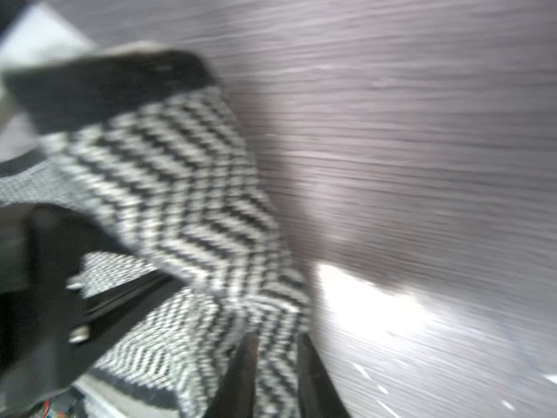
Of the pair pixel (311, 251) and pixel (511, 71), the one farther out is pixel (311, 251).
The camera sees pixel (33, 282) at a depth of 8.0 cm.
The camera is separated from pixel (337, 206) by 11.5 cm.
The distance between the lens and pixel (463, 65) is 8.2 cm.
